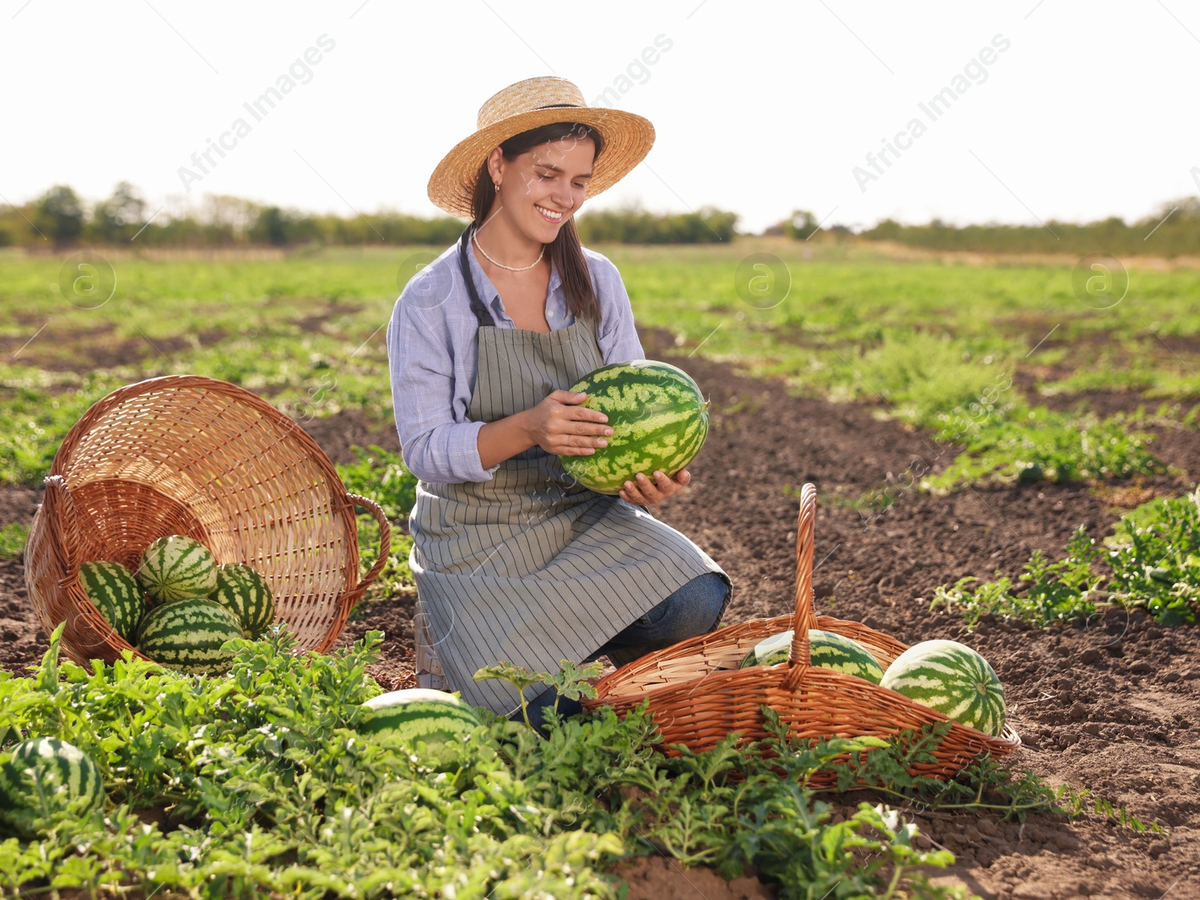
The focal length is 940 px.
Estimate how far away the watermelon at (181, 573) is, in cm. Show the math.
Endpoints: (136, 574), (217, 574)
Real span ~ 29.6 cm
Span in the image = 217 - 136 = 81 px
Depth = focal length * real span / span in the image = 940 * 29.6 / 81 = 343.5 cm
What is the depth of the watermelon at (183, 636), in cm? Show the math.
Endpoints: (136, 636), (242, 636)
Real span ~ 35.4 cm
Span in the image = 242 - 136 = 106 px
Depth = focal length * real span / span in the image = 940 * 35.4 / 106 = 313.9 cm
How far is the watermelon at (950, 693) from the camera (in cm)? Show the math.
Endpoints: (889, 665), (1004, 719)
Real span ~ 36.8 cm
Span in the image = sqrt((1004 - 889)**2 + (719 - 665)**2) = 127 px
Depth = focal length * real span / span in the image = 940 * 36.8 / 127 = 272.4 cm
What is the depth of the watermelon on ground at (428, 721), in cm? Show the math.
Endpoints: (364, 708), (479, 719)
Real span ~ 29.0 cm
Span in the image = sqrt((479 - 364)**2 + (719 - 708)**2) = 116 px
Depth = focal length * real span / span in the image = 940 * 29.0 / 116 = 235.0 cm
